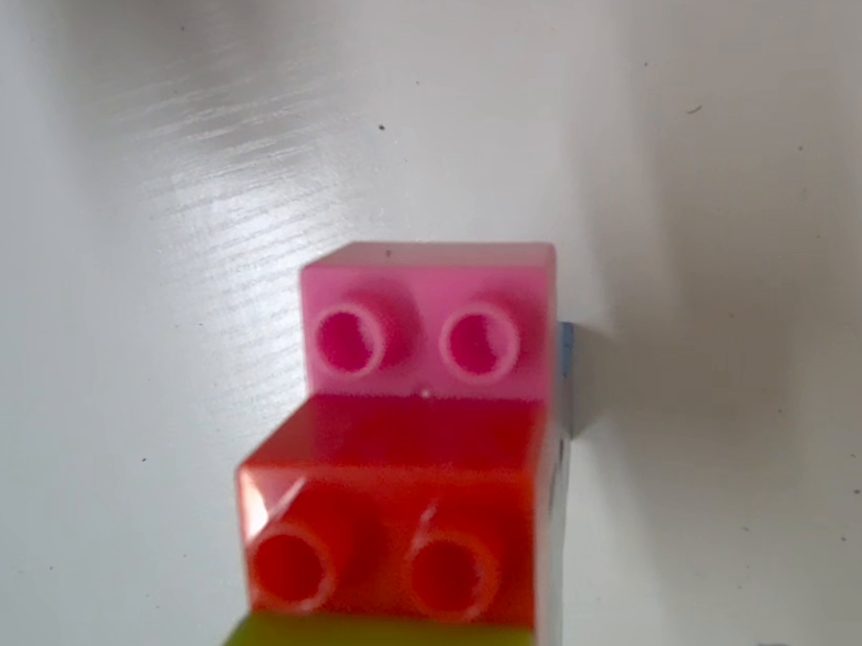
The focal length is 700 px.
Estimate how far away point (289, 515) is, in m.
0.070
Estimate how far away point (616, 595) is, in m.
0.199
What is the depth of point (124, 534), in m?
0.214
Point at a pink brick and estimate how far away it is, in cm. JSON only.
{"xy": [427, 319], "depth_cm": 8.5}
